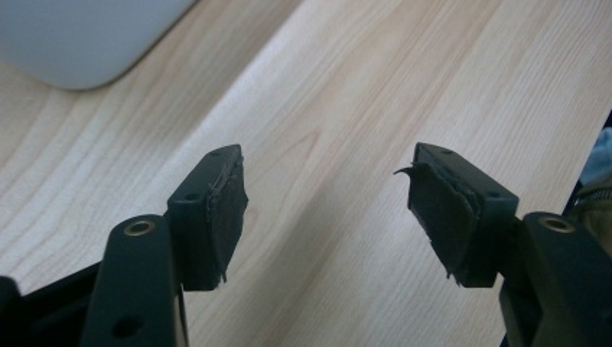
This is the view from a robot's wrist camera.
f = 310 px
Question: Not the pixel distance, the real one: how far is the tray at x=80, y=44 from the spot at x=425, y=310?
Answer: Approximately 0.185 metres.

Question: How far does the camera sit from the tray at x=80, y=44?
Answer: Approximately 0.124 metres.

Question: How much more depth does the spot at x=279, y=206 have than the spot at x=456, y=184?
Answer: Approximately 0.065 metres.

Question: Please determine how far apart the spot at x=42, y=234 and the spot at x=477, y=101 are.
Answer: Approximately 0.222 metres.

Question: Hey, which is nearer the camera, the spot at x=42, y=234 or the spot at x=477, y=101?
Answer: The spot at x=42, y=234.

Question: what is distance of the spot at x=178, y=151 to the camera
Answer: Approximately 0.151 metres.

